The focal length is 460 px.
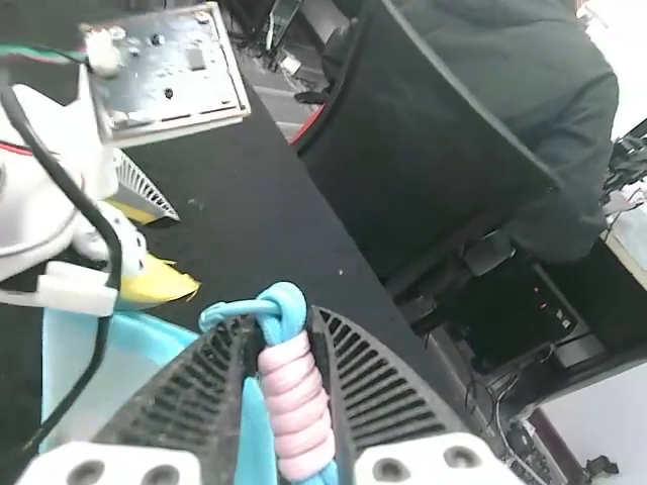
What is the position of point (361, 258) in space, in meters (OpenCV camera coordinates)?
(0.056, 0.024, 0.577)

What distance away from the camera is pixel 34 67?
0.485 m

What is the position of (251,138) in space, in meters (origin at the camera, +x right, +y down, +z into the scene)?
(-0.088, -0.134, 0.609)

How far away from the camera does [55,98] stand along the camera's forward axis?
1.558 feet

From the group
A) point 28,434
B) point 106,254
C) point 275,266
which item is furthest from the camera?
point 275,266

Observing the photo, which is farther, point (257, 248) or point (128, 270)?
point (257, 248)

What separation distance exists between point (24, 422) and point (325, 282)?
0.306 m

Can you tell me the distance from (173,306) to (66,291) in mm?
237

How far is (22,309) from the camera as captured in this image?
33.7 cm

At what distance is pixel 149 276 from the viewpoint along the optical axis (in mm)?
219

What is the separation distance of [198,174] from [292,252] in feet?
0.452

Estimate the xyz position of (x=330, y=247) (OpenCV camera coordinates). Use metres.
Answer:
(0.016, 0.009, 0.559)

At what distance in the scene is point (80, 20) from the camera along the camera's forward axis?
57.2cm

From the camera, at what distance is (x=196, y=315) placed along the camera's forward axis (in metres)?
0.408

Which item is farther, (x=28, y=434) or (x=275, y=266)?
(x=275, y=266)

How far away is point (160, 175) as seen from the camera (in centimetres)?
48.7

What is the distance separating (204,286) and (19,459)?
0.192 meters

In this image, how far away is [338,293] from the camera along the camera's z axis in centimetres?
51.9

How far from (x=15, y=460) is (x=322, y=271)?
0.328 meters

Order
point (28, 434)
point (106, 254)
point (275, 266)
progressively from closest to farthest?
point (106, 254), point (28, 434), point (275, 266)

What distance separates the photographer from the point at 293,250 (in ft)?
1.714

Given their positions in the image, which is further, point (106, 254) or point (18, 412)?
point (18, 412)

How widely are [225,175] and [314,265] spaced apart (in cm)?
15.0
